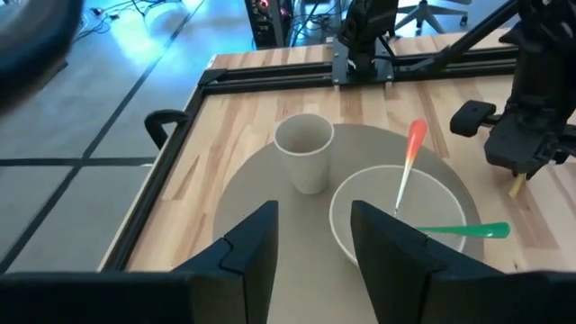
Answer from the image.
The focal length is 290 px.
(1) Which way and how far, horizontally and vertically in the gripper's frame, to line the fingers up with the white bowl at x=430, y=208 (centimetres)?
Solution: right: 16.6 centimetres, down: 12.1 centimetres
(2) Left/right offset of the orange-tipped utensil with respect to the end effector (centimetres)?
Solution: right: 15.7 centimetres
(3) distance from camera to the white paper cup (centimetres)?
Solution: 44.0 centimetres
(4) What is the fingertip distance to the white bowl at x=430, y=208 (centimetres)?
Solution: 30.7 centimetres
